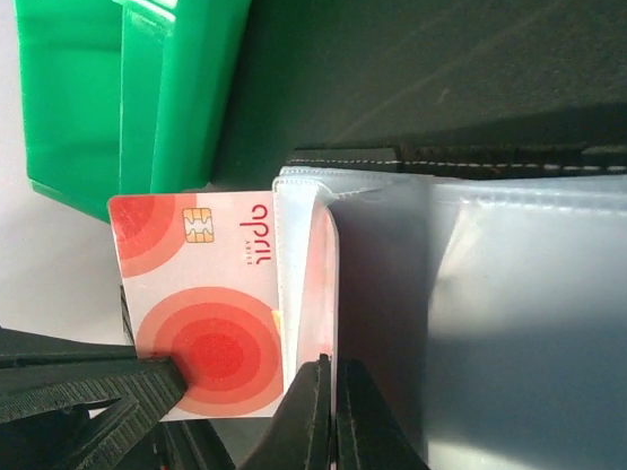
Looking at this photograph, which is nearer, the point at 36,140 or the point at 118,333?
the point at 36,140

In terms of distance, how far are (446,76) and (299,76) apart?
6.0cm

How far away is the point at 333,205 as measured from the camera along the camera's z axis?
0.329 ft

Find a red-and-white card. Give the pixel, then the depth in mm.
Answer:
[200, 297], 146 mm

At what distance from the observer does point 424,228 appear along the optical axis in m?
0.084

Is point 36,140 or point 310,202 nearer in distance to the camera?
point 310,202

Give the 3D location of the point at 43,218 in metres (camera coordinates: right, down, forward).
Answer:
(-0.360, -0.022, 0.589)

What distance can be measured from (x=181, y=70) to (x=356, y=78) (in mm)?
66

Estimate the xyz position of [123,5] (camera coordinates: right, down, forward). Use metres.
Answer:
(-0.057, -0.070, 0.132)

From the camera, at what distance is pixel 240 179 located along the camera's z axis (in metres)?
0.189

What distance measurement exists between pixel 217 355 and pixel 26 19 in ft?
0.783

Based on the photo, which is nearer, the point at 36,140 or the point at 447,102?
the point at 447,102

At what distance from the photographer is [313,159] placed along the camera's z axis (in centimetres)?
13.2

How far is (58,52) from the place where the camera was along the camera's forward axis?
252 mm

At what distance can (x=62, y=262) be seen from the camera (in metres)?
0.611

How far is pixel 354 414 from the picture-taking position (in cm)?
7.0

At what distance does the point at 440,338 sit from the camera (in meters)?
0.086

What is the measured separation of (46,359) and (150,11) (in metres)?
0.122
